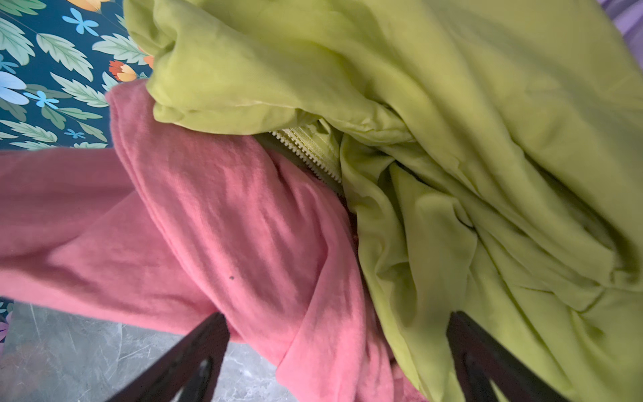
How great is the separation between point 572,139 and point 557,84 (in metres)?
0.029

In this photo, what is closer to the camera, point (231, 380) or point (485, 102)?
point (485, 102)

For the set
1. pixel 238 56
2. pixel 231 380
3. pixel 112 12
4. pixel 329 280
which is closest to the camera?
pixel 238 56

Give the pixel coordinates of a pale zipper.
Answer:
[307,155]

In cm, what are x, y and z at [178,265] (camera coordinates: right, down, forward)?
(-8.9, 3.8, 12.7)

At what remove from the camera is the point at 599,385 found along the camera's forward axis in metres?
0.110

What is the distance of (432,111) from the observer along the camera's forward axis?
4.79 inches

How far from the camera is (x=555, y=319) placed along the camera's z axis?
0.119 meters

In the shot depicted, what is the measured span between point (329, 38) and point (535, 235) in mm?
146

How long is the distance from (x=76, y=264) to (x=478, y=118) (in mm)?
216

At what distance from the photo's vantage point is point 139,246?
125 millimetres

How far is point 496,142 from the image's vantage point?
11.3 cm

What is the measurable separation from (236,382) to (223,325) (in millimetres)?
225

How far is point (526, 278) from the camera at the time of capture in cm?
12.4

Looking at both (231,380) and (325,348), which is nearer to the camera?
(325,348)

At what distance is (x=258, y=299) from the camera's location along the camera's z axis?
121mm

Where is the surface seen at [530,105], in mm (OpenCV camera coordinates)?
(101, -43, 117)

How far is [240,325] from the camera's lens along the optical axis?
0.392 feet
